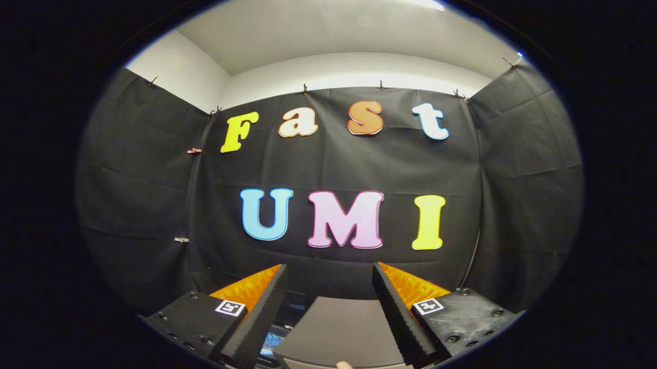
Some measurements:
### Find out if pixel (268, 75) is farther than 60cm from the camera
Yes

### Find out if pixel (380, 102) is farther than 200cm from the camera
No

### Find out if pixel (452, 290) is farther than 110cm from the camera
No

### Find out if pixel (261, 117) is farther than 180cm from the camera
No

